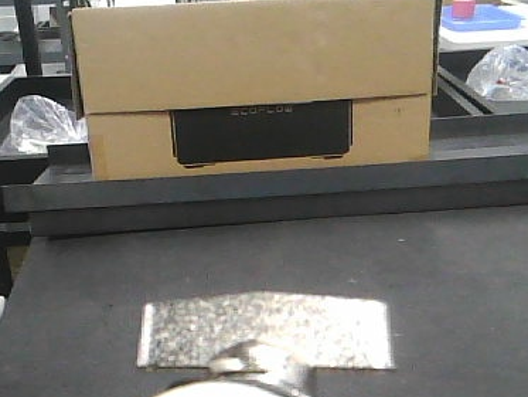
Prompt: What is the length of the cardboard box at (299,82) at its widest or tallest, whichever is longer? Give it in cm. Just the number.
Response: 45.1

